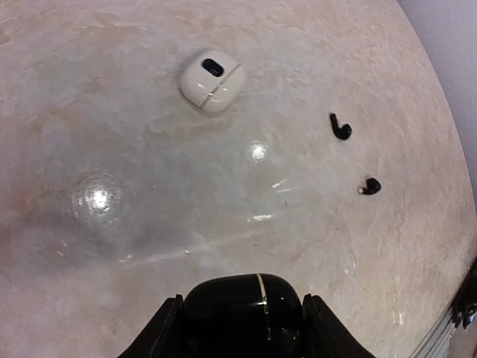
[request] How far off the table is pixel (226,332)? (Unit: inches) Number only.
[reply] 4.3
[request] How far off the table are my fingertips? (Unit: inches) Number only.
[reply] 3.8
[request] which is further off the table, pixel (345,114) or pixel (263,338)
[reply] pixel (263,338)
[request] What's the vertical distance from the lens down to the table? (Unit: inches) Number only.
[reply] 7.4
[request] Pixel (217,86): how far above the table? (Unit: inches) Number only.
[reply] 0.9
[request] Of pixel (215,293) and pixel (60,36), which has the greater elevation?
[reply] pixel (215,293)
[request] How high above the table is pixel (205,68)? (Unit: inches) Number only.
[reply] 0.9
